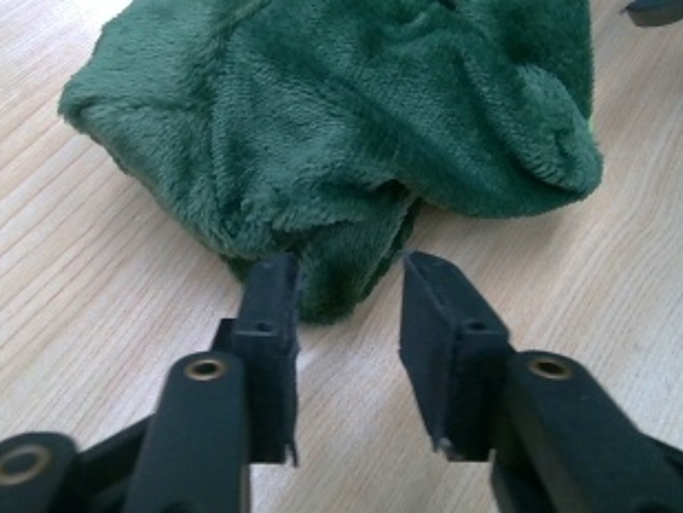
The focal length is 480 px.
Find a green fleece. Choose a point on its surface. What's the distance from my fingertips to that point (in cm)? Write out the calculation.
Where the fingertips would meet: at (341, 297), depth ≈ 11.4 cm
Green fleece: at (299, 116), depth ≈ 12.2 cm
Forward = object depth - fingertip depth = 12.2 - 11.4 = 0.8 cm
Right of the fingertips ≈ -1.0 cm
Down from the fingertips ≈ -4.6 cm
Straight-line distance = sqrt(forward^2 + right^2 + down^2) = sqrt(0.8^2 + (-1.0)^2 + (-4.6)^2) = 4.8 cm
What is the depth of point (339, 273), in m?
0.116
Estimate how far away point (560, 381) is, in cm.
6.6
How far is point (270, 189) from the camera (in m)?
0.111
